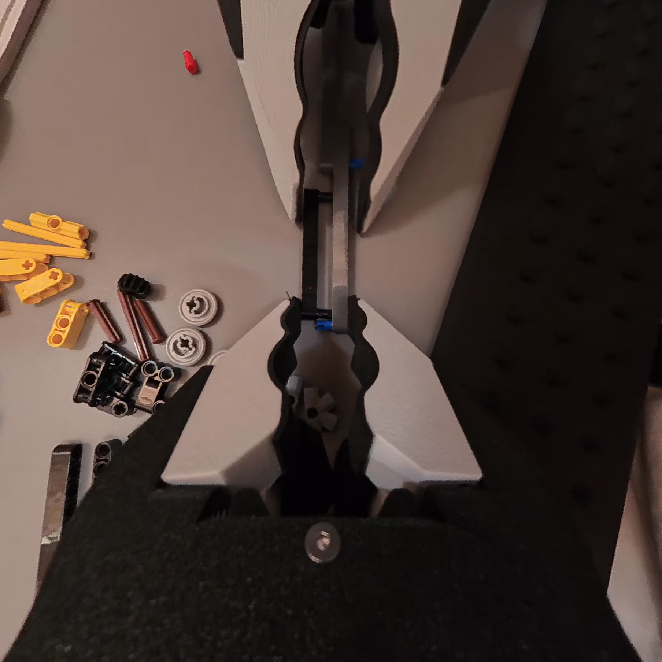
(1) Tell me the distance from the viewpoint to the grey tabletop at (136, 145). A rough figure will do.
Solution: 161mm
(2) Tell me the distance from the viewpoint to the point at (219, 69). A rough figure will do.
Solution: 172mm
(3) Tell me the distance from the viewpoint to the grey beam at (340, 248). A rough figure will do.
Solution: 155mm
(4) Tell me the distance from the viewpoint to the black beam at (309, 251). A rough figure will do.
Solution: 154mm
(5) Tell me the distance from the viewpoint to the blue pin at (323, 325). A rough figure will do.
Solution: 146mm
(6) Tell me the distance from the viewpoint to the red pin at (189, 61). A rough figure will do.
Solution: 165mm
(7) Say the depth of the point at (463, 214). A rough figure will do.
Solution: 168mm
(8) I'd like the distance from the camera to the point at (192, 191). A rough figure will do.
Solution: 159mm
